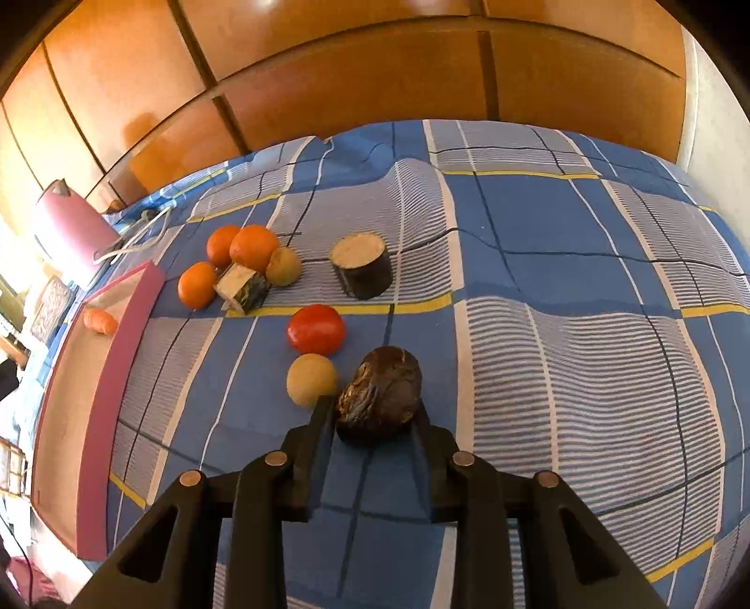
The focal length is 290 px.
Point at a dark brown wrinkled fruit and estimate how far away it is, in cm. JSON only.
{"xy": [382, 398], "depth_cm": 9.9}
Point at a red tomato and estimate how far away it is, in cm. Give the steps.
Location: (315, 329)
Opposite edges: (287, 327), (346, 332)
Span in pixels = √((346 − 287)² + (332 − 327)²) = 59 px
Actual span ≈ 3.2 cm
Depth = focal length × actual span / span in pixels = 290 × 3.2 / 59 = 15.7 cm
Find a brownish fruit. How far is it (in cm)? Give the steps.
Location: (283, 265)
Opposite edges: (275, 286), (293, 250)
Span in pixels = √((293 − 275)² + (286 − 250)²) = 40 px
Actual span ≈ 2.7 cm
Depth = focal length × actual span / span in pixels = 290 × 2.7 / 40 = 19.6 cm
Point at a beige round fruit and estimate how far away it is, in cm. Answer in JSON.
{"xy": [311, 381], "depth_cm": 13.0}
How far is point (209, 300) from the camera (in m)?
0.209
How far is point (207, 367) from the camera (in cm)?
17.4
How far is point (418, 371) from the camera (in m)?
0.108
